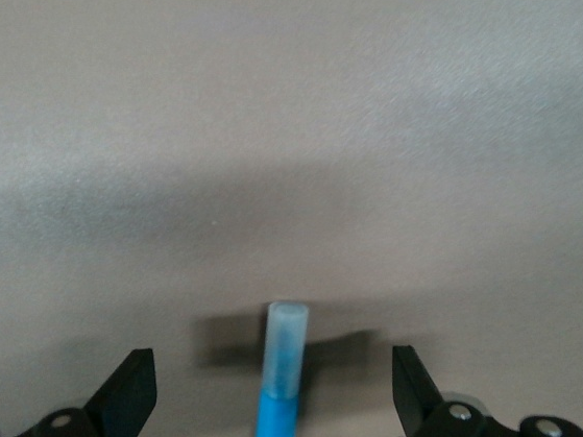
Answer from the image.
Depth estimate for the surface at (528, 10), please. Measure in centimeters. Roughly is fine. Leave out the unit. 14
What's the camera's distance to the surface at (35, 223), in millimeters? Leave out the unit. 166
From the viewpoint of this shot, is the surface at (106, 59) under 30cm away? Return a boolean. True
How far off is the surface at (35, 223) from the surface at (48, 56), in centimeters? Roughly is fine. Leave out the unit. 7
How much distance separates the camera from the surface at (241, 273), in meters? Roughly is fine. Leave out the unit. 0.16
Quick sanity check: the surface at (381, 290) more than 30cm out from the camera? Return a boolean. False
